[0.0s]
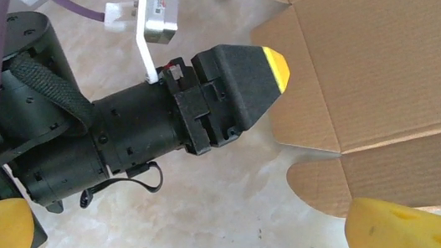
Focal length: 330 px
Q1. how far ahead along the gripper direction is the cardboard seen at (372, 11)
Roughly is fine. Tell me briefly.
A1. The cardboard seen at (372, 11): 212 mm.

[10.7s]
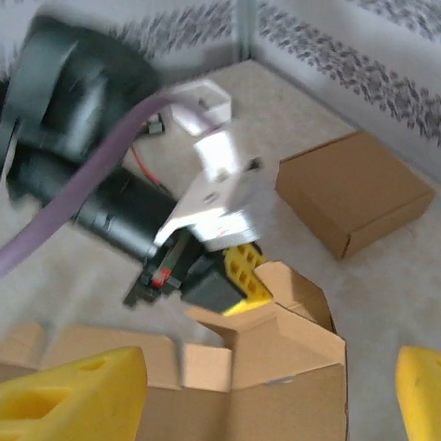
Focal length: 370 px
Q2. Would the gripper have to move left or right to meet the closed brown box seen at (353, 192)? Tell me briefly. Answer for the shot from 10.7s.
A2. Hmm, right.

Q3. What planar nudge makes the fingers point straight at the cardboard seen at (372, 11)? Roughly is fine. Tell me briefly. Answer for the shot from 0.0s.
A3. Approximately 159 mm right and 11 mm up.

